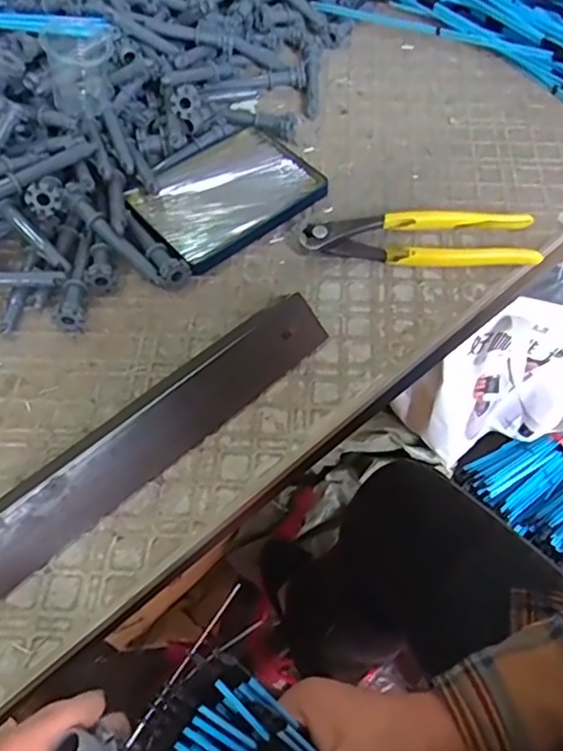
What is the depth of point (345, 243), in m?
0.427
